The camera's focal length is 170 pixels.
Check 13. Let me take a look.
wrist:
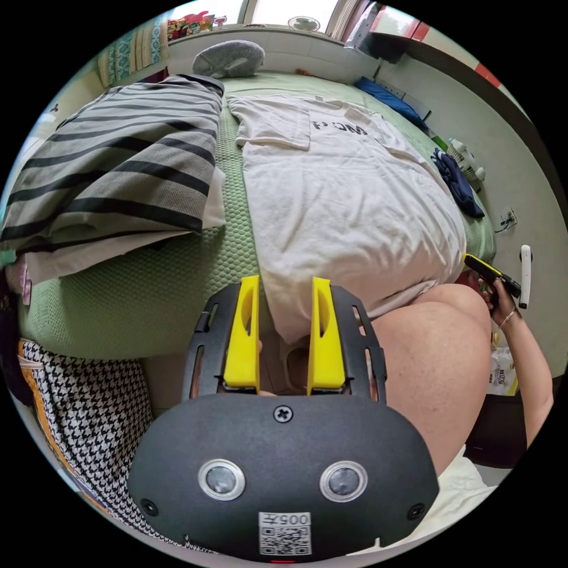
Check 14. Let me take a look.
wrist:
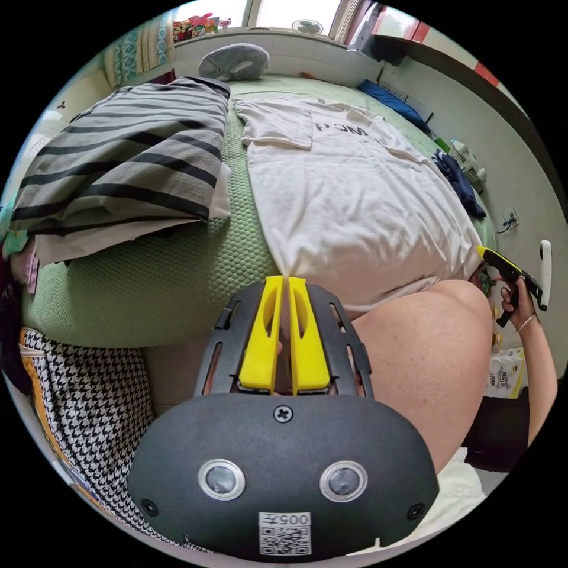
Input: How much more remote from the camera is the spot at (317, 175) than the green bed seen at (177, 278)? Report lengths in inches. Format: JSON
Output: {"value_in": 2.1}
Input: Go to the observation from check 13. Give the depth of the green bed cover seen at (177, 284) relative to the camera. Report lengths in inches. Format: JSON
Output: {"value_in": 8.3}
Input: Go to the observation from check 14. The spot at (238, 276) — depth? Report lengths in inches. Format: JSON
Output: {"value_in": 9.3}
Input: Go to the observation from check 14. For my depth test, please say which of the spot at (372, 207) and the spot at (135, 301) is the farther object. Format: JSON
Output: {"value": "spot at (372, 207)"}
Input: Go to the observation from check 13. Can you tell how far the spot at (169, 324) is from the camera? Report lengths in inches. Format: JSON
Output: {"value_in": 8.5}
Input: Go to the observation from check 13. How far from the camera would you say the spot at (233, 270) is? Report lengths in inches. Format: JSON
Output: {"value_in": 8.8}
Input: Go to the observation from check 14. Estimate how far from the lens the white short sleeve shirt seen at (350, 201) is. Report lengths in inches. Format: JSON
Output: {"value_in": 10.4}
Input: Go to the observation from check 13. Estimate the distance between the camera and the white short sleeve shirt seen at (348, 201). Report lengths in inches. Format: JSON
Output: {"value_in": 10.1}
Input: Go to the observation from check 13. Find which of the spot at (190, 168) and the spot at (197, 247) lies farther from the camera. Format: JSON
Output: {"value": "spot at (197, 247)"}
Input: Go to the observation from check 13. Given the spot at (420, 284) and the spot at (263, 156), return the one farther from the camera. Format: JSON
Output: {"value": "spot at (420, 284)"}
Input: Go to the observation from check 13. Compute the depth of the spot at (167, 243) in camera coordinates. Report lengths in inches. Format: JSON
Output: {"value_in": 8.3}
